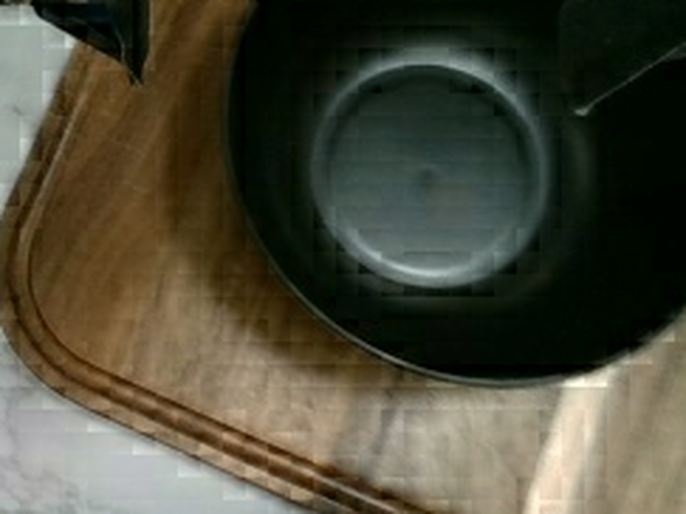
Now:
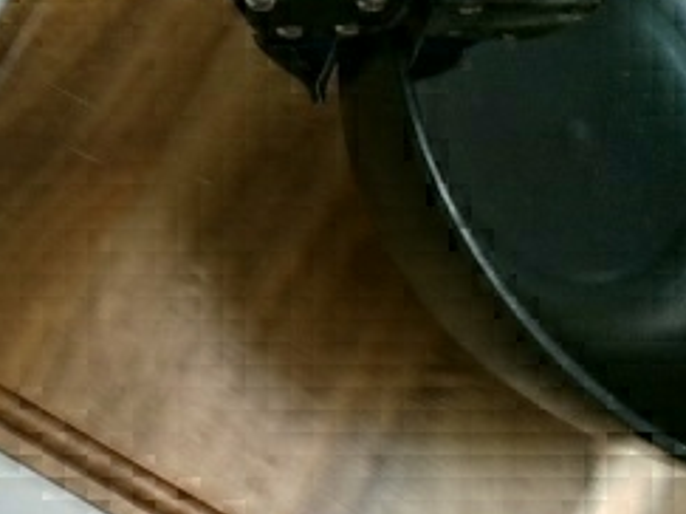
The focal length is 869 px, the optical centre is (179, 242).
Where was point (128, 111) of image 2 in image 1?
[169, 149]
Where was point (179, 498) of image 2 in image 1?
[245, 440]
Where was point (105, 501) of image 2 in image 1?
[190, 447]
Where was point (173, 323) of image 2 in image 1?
[223, 308]
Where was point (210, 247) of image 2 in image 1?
[244, 247]
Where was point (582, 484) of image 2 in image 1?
[551, 396]
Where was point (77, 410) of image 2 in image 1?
[159, 381]
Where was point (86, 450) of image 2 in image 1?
[171, 411]
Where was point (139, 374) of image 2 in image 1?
[202, 349]
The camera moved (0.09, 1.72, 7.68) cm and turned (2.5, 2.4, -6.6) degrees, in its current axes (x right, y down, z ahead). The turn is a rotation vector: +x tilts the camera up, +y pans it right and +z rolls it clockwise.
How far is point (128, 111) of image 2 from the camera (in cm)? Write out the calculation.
In image 1: (169, 149)
Lens distortion: small
Without the rotation = (169, 149) rotated by (-2.5, -2.4, 6.6) degrees = (141, 184)
Disparity in y = 184 - 111 = 73 px
Pixels from centre = 184 - 242 = -58 px
Depth = (focal length × move down - pixels from centre × move ahead) / disparity = (869 × 1.72 - (-58) × 7.68) / 73 = (1494.68 - (-445.44)) / 73 = 1940.12 / 73 = 26.6 cm
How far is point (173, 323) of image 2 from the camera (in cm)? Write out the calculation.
In image 1: (223, 308)
Lens distortion: small
Without the rotation = (223, 308) rotated by (-2.5, -2.4, 6.6) degrees = (177, 349)
Disparity in y = 349 - 323 = 26 px
Pixels from centre = 349 - 242 = 107 px
Depth = (focal length × move down - pixels from centre × move ahead) / disparity = (869 × 1.72 - 107 × 7.68) / 26 = (1494.68 - 821.76) / 26 = 672.92 / 26 = 25.9 cm
